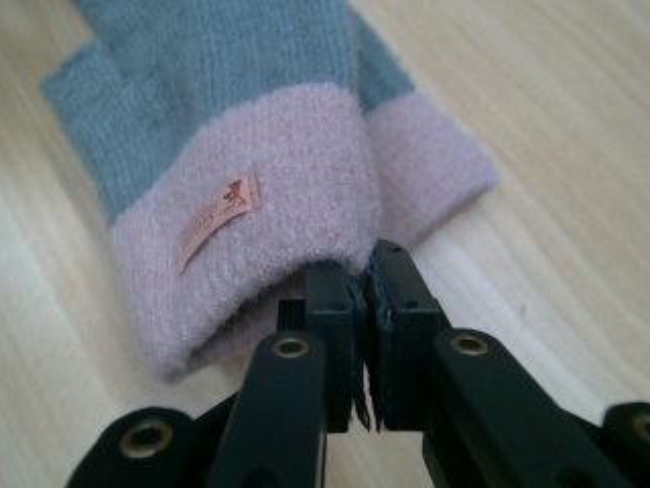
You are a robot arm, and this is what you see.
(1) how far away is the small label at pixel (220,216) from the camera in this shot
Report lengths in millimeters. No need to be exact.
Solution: 108
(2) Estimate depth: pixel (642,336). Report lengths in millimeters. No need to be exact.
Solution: 172
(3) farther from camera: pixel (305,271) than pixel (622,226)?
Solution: nope
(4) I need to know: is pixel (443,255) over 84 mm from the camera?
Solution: yep
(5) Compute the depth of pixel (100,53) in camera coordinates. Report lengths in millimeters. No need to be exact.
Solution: 184
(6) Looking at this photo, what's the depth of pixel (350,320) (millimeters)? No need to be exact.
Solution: 77
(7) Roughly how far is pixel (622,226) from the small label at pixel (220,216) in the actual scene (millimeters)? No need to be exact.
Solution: 169
